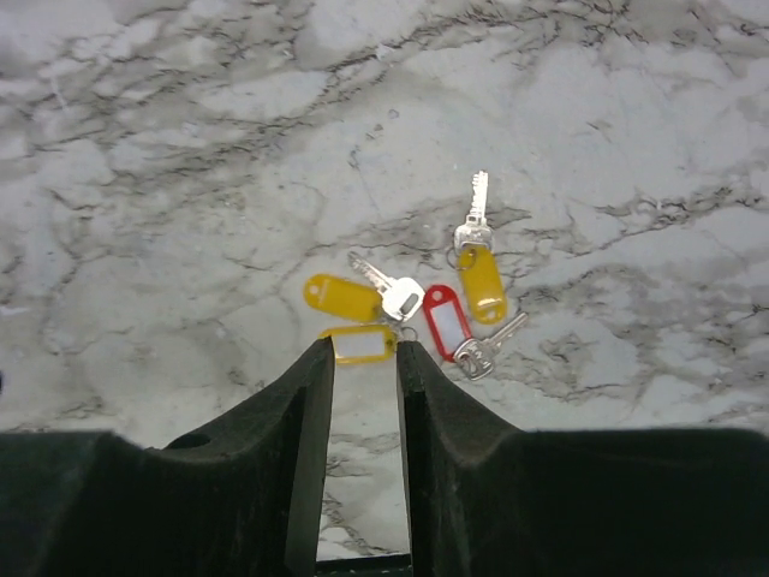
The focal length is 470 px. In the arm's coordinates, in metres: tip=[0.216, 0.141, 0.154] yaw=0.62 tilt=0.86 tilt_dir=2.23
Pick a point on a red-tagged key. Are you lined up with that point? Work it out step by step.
Red-tagged key: pixel (447, 321)
Spot straight below the gripper: (381, 316)
Offset right in the image: about 0.040 m
Offset up in the image: about -0.003 m
Image right, in the arm's axes = (cos(yaw), sin(yaw)) = (cos(0.62), sin(0.62)) = (0.814, 0.581)
Image up, in the arm's axes = (-sin(yaw), cos(yaw)) = (-0.581, 0.814)
Move = offset right * image right + offset up * image up = 0.040 * (0.814, 0.581) + (-0.003) * (-0.581, 0.814) = (0.034, 0.021) m
Target = tip + move = (0.216, 0.141) + (0.034, 0.021) = (0.250, 0.162) m
Distance to move = sqrt(0.034^2 + 0.021^2) = 0.040 m
Lined up (within 0.02 m)? 0.040 >= 0.02, so no
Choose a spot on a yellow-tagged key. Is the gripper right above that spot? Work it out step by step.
Yellow-tagged key: pixel (358, 345)
Spot straight below the gripper: (381, 316)
Offset right in the image: about -0.014 m
Offset up in the image: about -0.017 m
Image right, in the arm's axes = (cos(yaw), sin(yaw)) = (cos(0.62), sin(0.62)) = (0.814, 0.581)
Image up, in the arm's axes = (-sin(yaw), cos(yaw)) = (-0.581, 0.814)
Move = offset right * image right + offset up * image up = -0.014 * (0.814, 0.581) + (-0.017) * (-0.581, 0.814) = (-0.002, -0.022) m
Target = tip + move = (0.216, 0.141) + (-0.002, -0.022) = (0.214, 0.119) m
Distance to move = sqrt((-0.002)^2 + (-0.022)^2) = 0.022 m
Lined up (within 0.02 m)? 0.022 >= 0.02, so no
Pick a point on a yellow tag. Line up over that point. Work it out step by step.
Yellow tag: pixel (476, 265)
Spot straight below the gripper: (381, 316)
Offset right in the image: about 0.056 m
Offset up in the image: about 0.031 m
Image right, in the arm's axes = (cos(yaw), sin(yaw)) = (cos(0.62), sin(0.62)) = (0.814, 0.581)
Image up, in the arm's axes = (-sin(yaw), cos(yaw)) = (-0.581, 0.814)
Move = offset right * image right + offset up * image up = 0.056 * (0.814, 0.581) + 0.031 * (-0.581, 0.814) = (0.028, 0.058) m
Target = tip + move = (0.216, 0.141) + (0.028, 0.058) = (0.244, 0.199) m
Distance to move = sqrt(0.028^2 + 0.058^2) = 0.064 m
Lined up already (within 0.02 m)? 0.064 >= 0.02, so no
